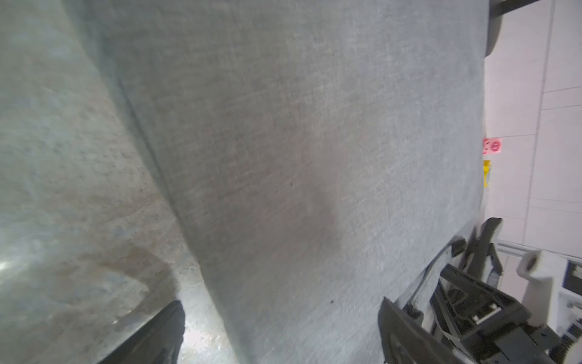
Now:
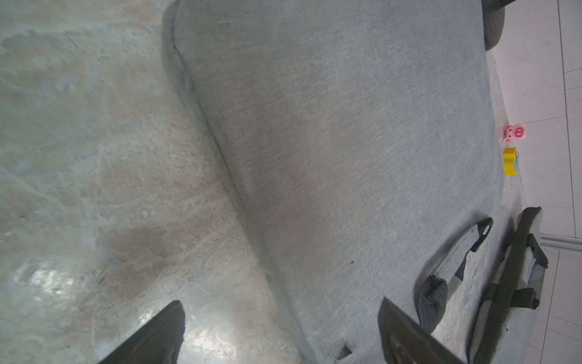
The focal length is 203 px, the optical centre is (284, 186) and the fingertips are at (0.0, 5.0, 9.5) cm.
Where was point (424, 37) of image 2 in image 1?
[439, 40]
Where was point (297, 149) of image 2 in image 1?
[278, 164]
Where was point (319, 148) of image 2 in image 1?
[307, 163]
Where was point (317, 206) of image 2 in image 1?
[297, 238]
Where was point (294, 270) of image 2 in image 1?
[260, 323]
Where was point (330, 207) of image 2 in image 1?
[313, 239]
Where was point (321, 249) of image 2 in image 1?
[297, 291]
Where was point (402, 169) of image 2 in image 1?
[401, 193]
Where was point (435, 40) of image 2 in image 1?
[448, 46]
